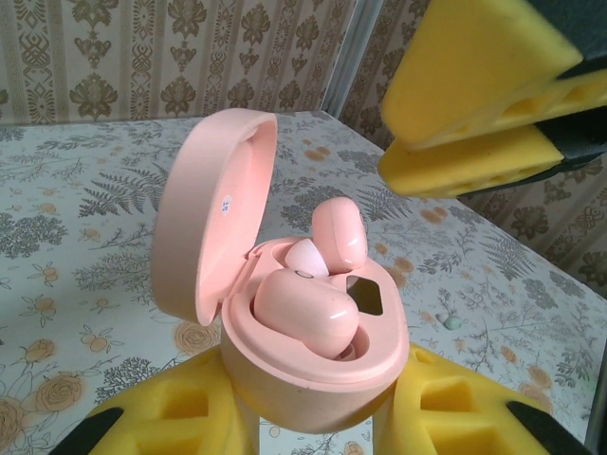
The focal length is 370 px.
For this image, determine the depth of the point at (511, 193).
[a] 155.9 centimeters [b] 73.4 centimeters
[b] 73.4 centimeters
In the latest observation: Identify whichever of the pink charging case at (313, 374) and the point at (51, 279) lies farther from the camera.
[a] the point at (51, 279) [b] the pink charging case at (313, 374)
[a] the point at (51, 279)
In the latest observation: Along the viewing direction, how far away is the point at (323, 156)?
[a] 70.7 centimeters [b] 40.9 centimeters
[a] 70.7 centimeters
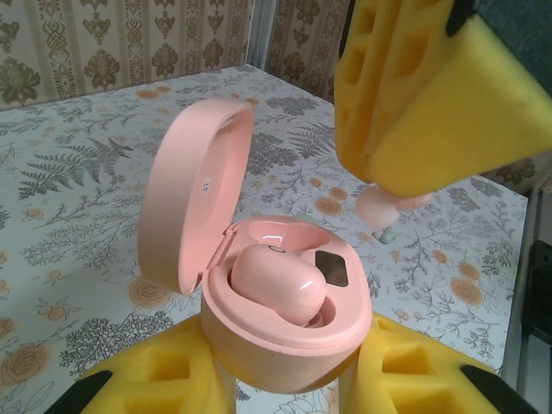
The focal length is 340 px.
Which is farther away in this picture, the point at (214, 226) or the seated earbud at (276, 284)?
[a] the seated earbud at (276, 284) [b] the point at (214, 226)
[b] the point at (214, 226)
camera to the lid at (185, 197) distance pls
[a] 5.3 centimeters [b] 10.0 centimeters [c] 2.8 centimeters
[a] 5.3 centimeters
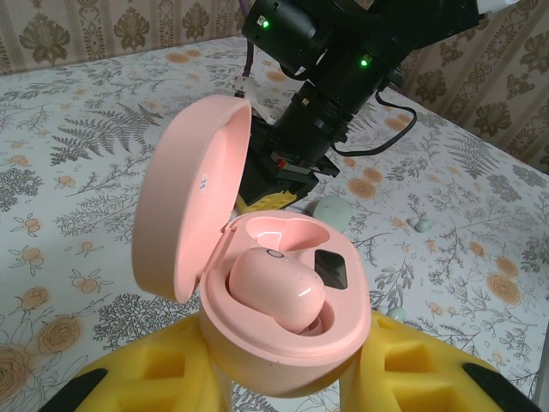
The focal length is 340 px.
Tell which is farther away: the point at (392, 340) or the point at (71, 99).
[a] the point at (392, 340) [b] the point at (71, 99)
[b] the point at (71, 99)
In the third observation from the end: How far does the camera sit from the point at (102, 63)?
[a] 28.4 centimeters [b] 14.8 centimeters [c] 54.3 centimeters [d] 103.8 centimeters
[c] 54.3 centimeters
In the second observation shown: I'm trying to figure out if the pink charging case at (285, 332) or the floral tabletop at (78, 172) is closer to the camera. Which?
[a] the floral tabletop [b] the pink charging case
[b] the pink charging case
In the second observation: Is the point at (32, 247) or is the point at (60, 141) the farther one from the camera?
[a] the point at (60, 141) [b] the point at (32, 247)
[a] the point at (60, 141)
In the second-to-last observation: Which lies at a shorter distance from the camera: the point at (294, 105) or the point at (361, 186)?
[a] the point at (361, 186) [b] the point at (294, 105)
[a] the point at (361, 186)
